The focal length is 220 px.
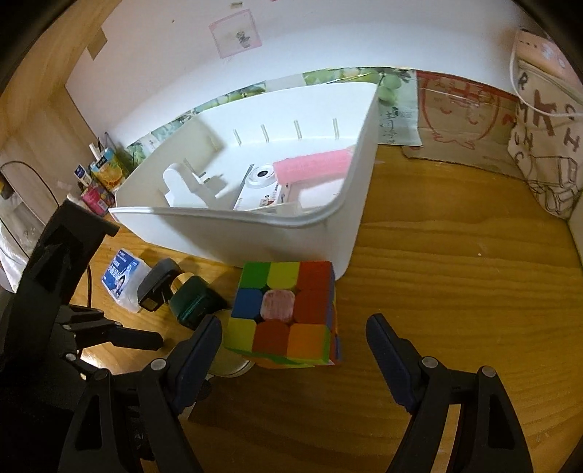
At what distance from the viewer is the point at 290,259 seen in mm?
141

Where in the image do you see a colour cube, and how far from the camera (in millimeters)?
(288, 313), 110 millimeters

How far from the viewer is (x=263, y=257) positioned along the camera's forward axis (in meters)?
0.15

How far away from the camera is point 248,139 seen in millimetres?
345

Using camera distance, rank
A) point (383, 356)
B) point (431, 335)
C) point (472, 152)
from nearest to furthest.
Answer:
point (383, 356), point (431, 335), point (472, 152)

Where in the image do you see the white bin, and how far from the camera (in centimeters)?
(255,226), 11.4 centimeters

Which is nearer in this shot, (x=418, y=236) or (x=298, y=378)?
(x=298, y=378)

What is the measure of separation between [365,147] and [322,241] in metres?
0.08

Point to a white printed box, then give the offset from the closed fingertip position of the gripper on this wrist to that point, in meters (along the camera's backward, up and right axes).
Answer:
(262, 182), offset (-0.101, 0.117, -0.036)

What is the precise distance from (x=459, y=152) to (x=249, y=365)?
339 mm

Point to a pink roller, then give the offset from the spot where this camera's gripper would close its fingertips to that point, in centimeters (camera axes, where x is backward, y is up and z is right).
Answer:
[313, 164], offset (-9.0, 13.3, 1.8)

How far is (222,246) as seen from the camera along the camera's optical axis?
16.6 cm

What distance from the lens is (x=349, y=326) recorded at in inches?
5.93

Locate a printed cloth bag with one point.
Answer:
(539, 146)

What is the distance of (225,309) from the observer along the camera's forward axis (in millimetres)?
168

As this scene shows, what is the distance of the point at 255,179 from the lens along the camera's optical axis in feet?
0.78

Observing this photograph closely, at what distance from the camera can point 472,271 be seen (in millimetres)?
141

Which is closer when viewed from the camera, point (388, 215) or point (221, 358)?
point (221, 358)

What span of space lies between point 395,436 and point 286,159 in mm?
256

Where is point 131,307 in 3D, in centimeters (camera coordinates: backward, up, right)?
(-20.4, -5.8, -18.9)

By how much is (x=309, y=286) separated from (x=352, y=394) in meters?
0.08

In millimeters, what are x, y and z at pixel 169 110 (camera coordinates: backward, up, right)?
(-324, 292, -251)
